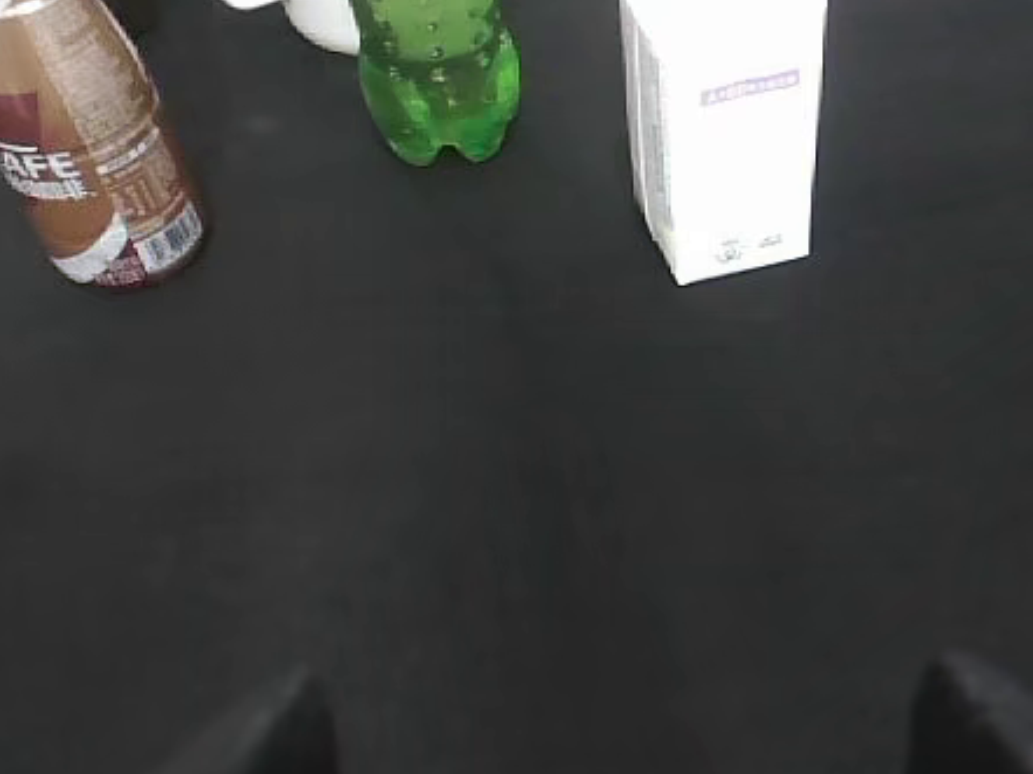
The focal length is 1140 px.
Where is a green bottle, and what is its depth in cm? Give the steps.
Position in the image: (438, 59)
Opposite edges: (360, 79), (516, 66)
Apparent span = sqrt((516 - 360)^2 + (79 - 66)^2) = 157 px
Actual span: about 5.6 cm
Distance from the camera = focal length * actual span / apparent span = 1140 * 5.6 / 157 = 40.7 cm
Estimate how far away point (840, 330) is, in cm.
36.7
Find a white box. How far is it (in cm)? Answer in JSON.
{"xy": [723, 64], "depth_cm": 32.4}
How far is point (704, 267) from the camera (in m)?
0.381
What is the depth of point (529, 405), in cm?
35.5
